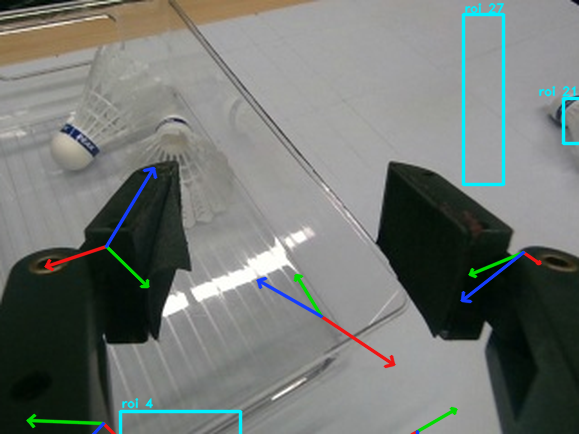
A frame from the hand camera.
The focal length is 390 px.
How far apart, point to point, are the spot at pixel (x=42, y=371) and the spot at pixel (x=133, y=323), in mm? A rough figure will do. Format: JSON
{"value_mm": 30}
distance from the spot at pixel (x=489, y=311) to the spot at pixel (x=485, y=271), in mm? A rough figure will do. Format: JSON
{"value_mm": 9}
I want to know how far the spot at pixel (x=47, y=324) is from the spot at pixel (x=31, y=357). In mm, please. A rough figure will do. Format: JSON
{"value_mm": 6}
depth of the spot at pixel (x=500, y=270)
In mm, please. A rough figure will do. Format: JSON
{"value_mm": 83}
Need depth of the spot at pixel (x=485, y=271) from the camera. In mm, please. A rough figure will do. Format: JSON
{"value_mm": 83}
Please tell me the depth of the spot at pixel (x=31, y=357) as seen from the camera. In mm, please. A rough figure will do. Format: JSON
{"value_mm": 53}
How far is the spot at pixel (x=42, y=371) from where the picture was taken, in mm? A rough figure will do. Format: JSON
{"value_mm": 51}
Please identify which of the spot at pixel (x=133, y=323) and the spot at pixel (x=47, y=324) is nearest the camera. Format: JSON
{"value": "spot at pixel (x=47, y=324)"}
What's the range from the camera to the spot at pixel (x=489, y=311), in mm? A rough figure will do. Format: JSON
{"value_mm": 84}
